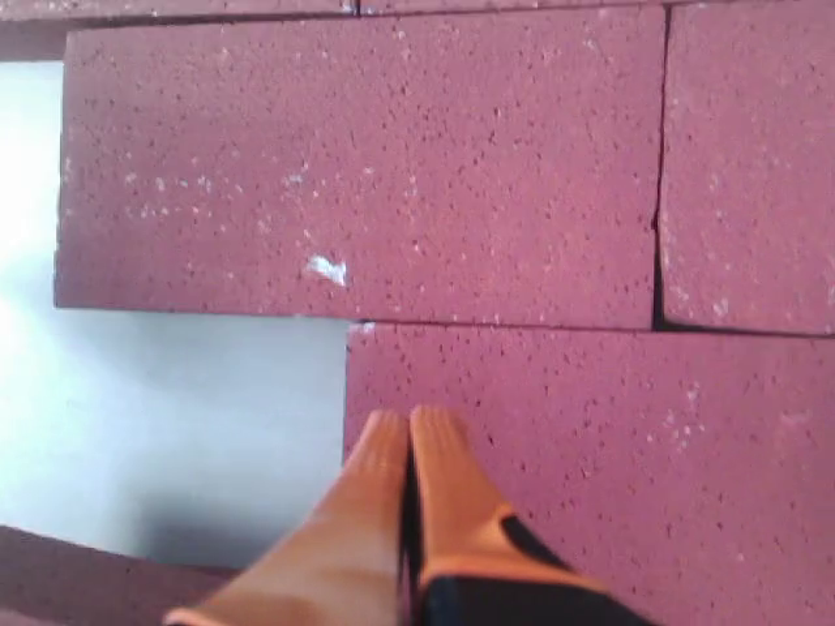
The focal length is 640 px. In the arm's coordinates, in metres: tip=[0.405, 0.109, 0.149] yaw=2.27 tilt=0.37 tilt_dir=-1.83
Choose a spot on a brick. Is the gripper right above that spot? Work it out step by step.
Brick: at (465, 159)
Where the gripper would land: (480, 355)
Offset right in the image ~ -0.008 m
Offset up in the image ~ 0.073 m
Image right, in the arm's axes = (cos(yaw), sin(yaw)) = (cos(2.27), sin(2.27)) = (-0.644, 0.765)
Image up, in the arm's axes = (-sin(yaw), cos(yaw)) = (-0.765, -0.644)
Move = offset right * image right + offset up * image up = -0.008 * (-0.644, 0.765) + 0.073 * (-0.765, -0.644) = (-0.051, -0.053) m
Target = tip + move = (0.405, 0.109) + (-0.051, -0.053) = (0.354, 0.056) m
Length of the move = sqrt((-0.051)**2 + (-0.053)**2) = 0.074 m
Lined up (within 0.02 m)? 0.074 >= 0.02, so no
